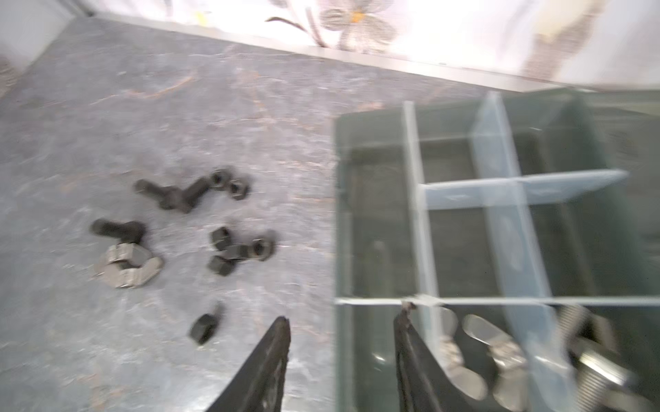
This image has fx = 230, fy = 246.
Query: If the photo is revealed on screen with a downward wipe, which of the black bolt at (129,232) or the black nut at (202,329) shows up first?
Result: the black bolt
Query: Splitting the photo down the middle, which half would be safe to throw away if the black nut at (202,329) is needed, right or left?
Result: right
Query: Would a small pan to the left move the black bolt at (129,232) closer to the edge of the picture?
Result: no
Query: If objects were handed over in order from the top of the image to the bottom, which of the black bolt at (129,232) or the black nut at (202,329) would be handed over last?
Result: the black nut
